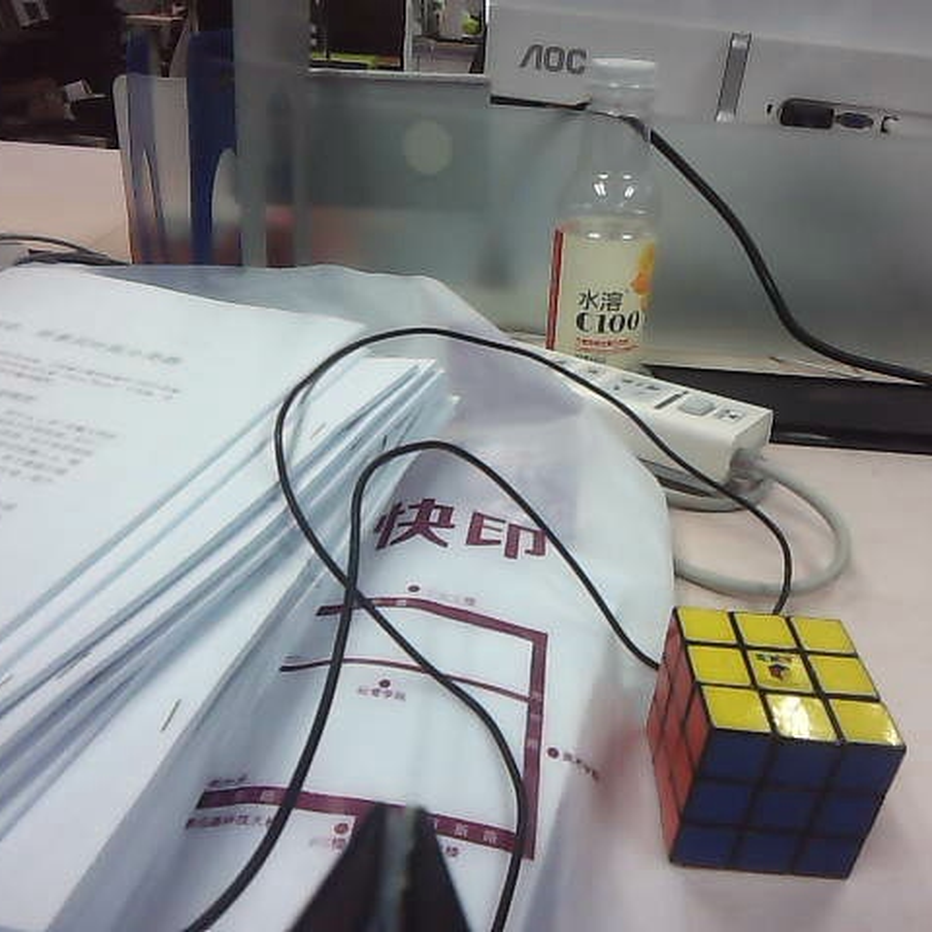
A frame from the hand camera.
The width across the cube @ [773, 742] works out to 3.2 inches.
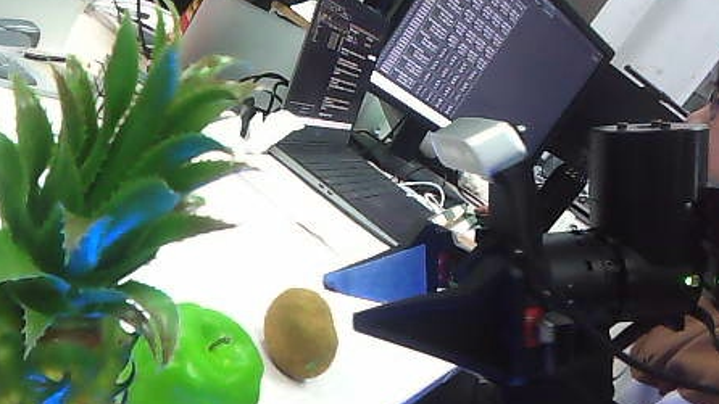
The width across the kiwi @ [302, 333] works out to 2.3 inches.
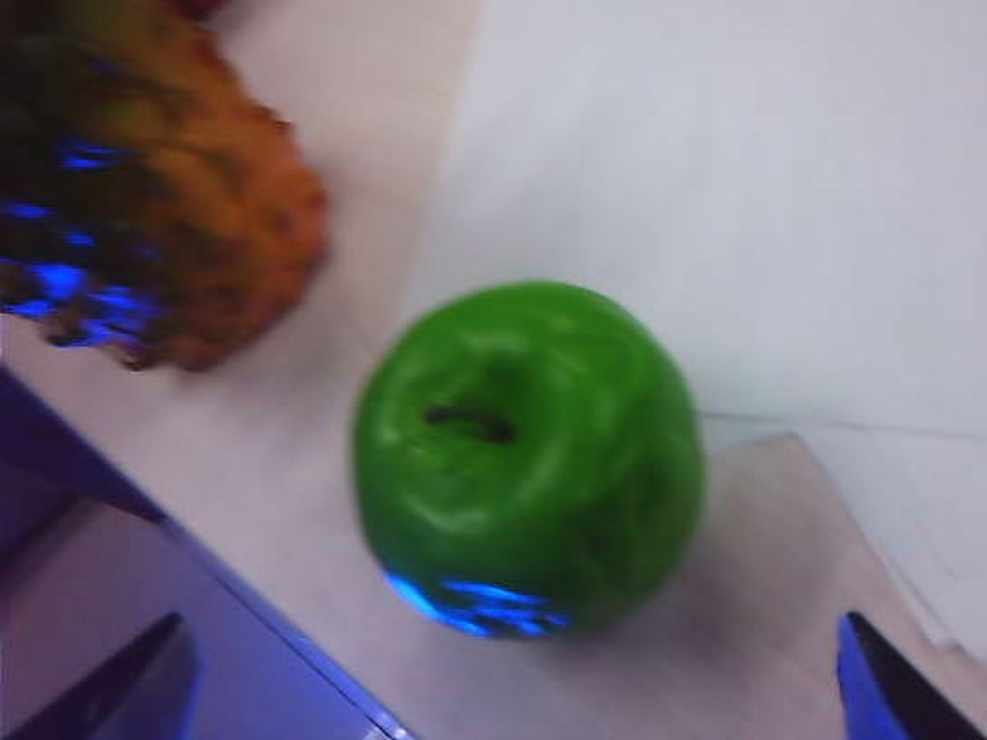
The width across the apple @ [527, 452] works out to 2.9 inches.
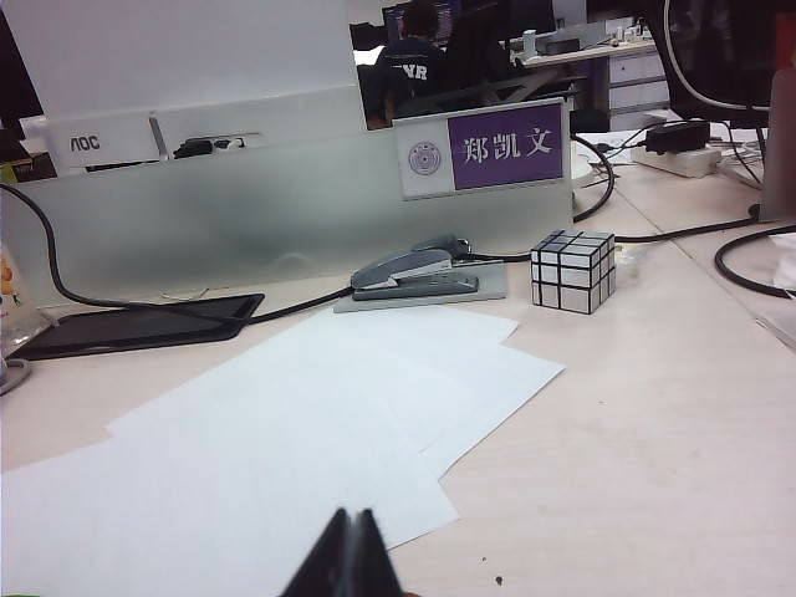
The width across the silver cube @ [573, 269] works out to 3.0 inches.
